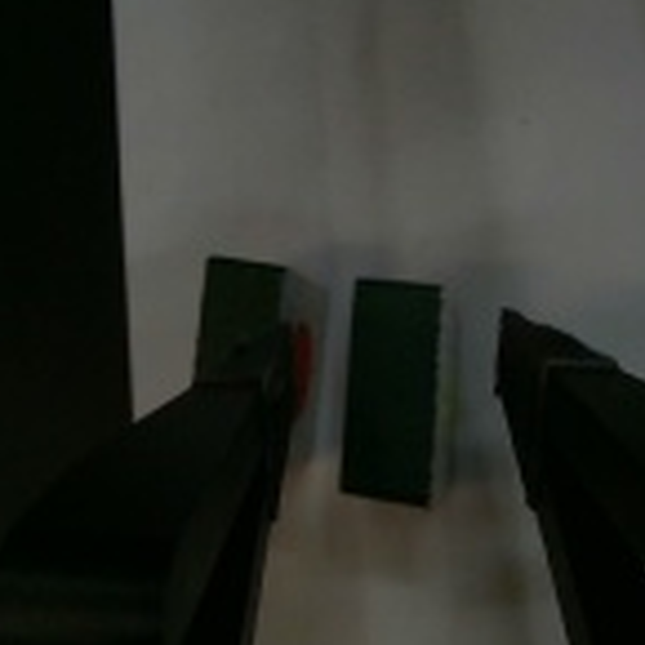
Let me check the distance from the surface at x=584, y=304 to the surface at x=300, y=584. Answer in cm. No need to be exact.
9 centimeters.
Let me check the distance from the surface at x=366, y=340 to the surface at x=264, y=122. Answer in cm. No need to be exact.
7 centimeters.
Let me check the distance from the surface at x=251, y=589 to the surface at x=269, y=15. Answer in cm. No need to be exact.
13 centimeters.
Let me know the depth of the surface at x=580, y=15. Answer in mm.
176 millimeters.
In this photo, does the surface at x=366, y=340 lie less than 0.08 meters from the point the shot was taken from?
Nope.
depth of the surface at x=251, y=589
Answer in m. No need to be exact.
0.12 meters.
